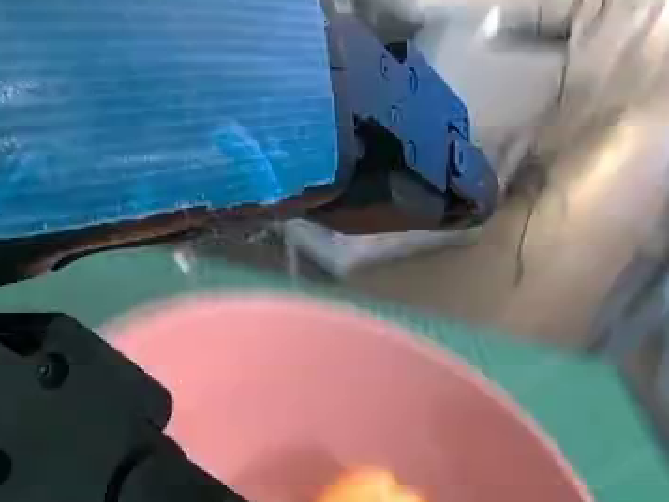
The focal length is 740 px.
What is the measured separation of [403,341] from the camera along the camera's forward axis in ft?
1.020

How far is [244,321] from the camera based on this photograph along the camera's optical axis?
11.61 inches

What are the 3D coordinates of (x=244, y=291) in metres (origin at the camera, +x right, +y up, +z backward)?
(-0.056, -0.026, -0.463)

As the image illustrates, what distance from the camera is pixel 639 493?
0.440 meters

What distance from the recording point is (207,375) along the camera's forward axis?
0.945 ft

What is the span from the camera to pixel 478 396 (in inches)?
12.03

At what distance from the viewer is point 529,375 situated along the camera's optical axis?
0.504 meters

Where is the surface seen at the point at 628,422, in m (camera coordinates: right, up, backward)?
(0.206, -0.120, -0.502)

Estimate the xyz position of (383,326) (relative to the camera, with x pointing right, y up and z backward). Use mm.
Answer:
(21, -33, -312)

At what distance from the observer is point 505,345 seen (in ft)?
1.720

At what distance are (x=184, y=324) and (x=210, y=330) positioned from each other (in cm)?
1.3

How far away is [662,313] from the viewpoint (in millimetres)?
1005

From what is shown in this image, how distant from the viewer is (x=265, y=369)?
12.02 inches
